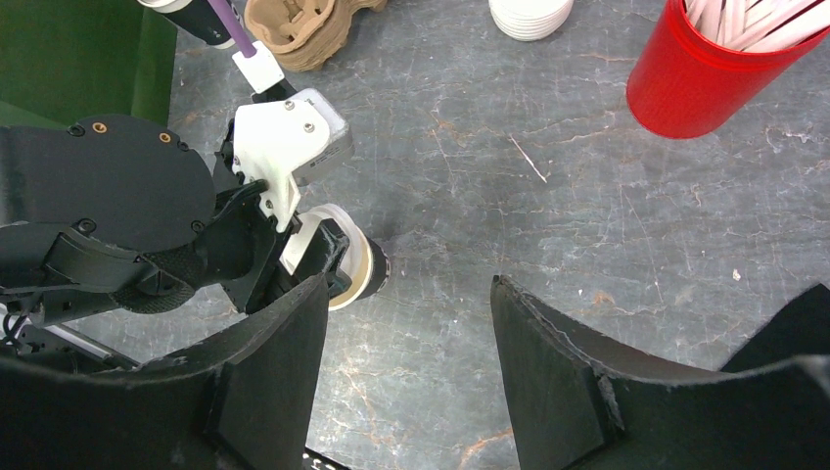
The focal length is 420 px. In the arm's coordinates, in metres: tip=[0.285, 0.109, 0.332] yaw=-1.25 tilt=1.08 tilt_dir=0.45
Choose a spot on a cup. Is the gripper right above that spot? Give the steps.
Cup: at (372, 266)
Going straight down, the gripper lands at: (481, 303)
Error right in the image: about -0.090 m
Error up in the image: about 0.032 m
Image right, in the arm's axes = (cos(yaw), sin(yaw)) = (cos(-1.25), sin(-1.25)) = (0.315, -0.949)
Image up, in the arm's axes = (-sin(yaw), cos(yaw)) = (0.949, 0.315)
Move = error right * image right + error up * image up = -0.090 * (0.315, -0.949) + 0.032 * (0.949, 0.315) = (0.002, 0.095) m
Goal = tip + move = (0.285, 0.109) + (0.002, 0.095) = (0.287, 0.204) m
Length of the move = sqrt(0.002^2 + 0.095^2) = 0.095 m
Lined up (within 0.02 m)? 0.095 >= 0.02, so no
